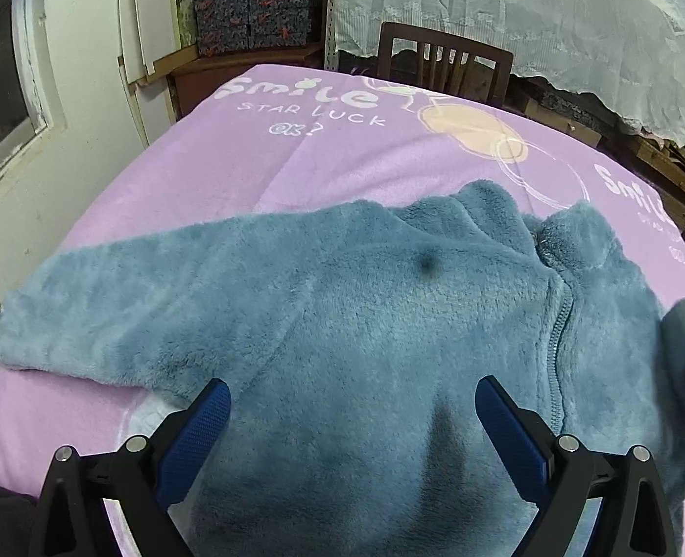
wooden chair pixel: <443, 60>
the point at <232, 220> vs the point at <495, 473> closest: point at <495, 473>
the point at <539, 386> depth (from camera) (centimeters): 12.6
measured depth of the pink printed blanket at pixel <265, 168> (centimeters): 25.3
